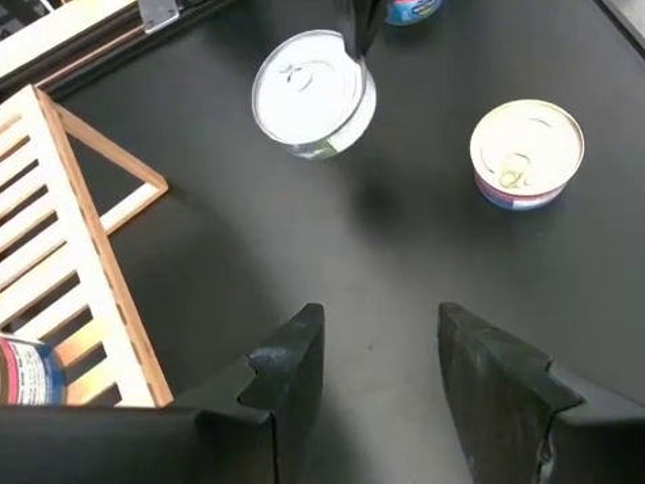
Q: Looking at this frame, should the TCP go left to align with the white-lidded can seen at <312, 91>?
A: No
B: Yes
A: B
Q: From the fingertips, how far forward (along the gripper axis) is the white-lidded can seen at <312, 91>?
A: 0.72 metres
B: 0.40 metres
C: 0.12 metres
D: 0.22 metres
A: D
Q: in gripper frame, up/down to the white-lidded can seen at <312, 91>?
A: down 0.05 metres
B: up 0.05 metres
A: B
